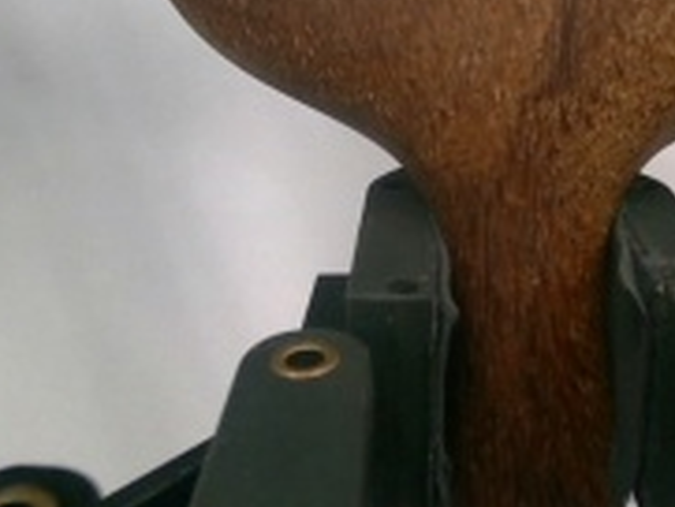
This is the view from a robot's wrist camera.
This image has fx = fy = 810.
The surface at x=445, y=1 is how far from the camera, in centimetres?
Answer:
~7.0 cm
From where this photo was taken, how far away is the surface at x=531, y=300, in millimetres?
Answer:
~77 mm
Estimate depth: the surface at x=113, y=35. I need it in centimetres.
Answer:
~30.6 cm
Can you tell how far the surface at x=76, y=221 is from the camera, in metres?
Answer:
~0.243 m
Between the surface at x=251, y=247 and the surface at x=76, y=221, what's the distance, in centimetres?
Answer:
~5.1 cm
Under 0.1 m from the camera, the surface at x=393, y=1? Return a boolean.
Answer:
true
